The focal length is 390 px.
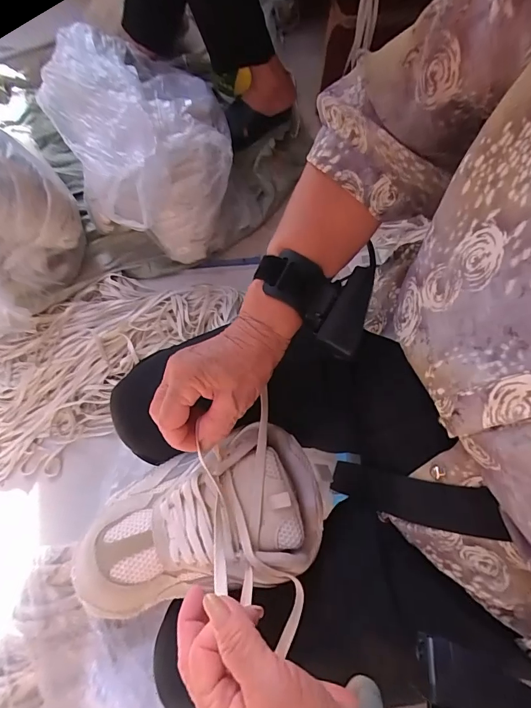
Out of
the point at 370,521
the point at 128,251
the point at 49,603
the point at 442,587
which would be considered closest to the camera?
the point at 442,587

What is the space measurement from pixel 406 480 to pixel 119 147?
2.443 ft

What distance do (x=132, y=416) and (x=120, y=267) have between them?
1.936 feet

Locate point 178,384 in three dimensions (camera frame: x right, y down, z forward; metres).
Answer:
(-0.061, 0.021, 0.277)

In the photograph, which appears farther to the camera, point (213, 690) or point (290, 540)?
point (290, 540)

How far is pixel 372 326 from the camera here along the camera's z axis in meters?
0.34

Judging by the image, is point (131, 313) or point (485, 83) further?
point (131, 313)

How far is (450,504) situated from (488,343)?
122 millimetres

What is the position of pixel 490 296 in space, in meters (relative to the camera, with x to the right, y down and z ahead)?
(0.114, -0.029, 0.198)

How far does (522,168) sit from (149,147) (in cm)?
68.7

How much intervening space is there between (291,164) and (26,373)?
79.5 cm

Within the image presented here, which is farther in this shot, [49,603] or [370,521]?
[49,603]

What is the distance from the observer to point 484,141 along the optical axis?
20.1 cm

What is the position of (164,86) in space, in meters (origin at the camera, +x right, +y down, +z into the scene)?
(-0.235, -0.621, 0.907)

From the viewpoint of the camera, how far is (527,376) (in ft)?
0.58

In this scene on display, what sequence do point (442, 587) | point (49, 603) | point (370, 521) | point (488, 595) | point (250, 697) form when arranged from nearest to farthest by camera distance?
point (250, 697) < point (488, 595) < point (442, 587) < point (370, 521) < point (49, 603)

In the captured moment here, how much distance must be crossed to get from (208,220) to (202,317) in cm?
21.2

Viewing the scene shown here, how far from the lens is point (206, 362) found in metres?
0.28

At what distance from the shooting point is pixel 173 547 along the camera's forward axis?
31.3 centimetres

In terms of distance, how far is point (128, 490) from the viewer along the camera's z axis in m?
0.37

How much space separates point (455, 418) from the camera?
0.681 ft

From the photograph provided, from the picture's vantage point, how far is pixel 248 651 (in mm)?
204

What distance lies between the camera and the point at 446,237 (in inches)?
8.90
